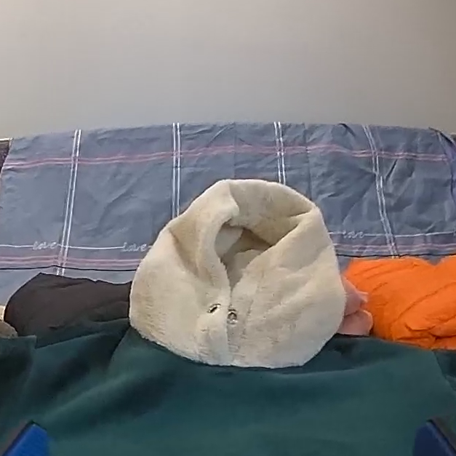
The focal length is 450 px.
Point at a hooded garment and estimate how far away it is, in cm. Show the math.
Position in the image: (237, 284)
Opposite edges: (138, 267), (341, 277)
Size in the image = √((341 − 138)² + (277 − 267)²) = 203 px
Real size ≈ 26.0 cm
Distance from the camera = focal length × real size ÷ size in the image = 450 × 26.0 ÷ 203 = 57.6 cm
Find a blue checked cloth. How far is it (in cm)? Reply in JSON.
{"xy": [84, 201], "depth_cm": 120.1}
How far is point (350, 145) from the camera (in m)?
1.30
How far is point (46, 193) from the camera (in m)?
1.20
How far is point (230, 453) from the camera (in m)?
0.40
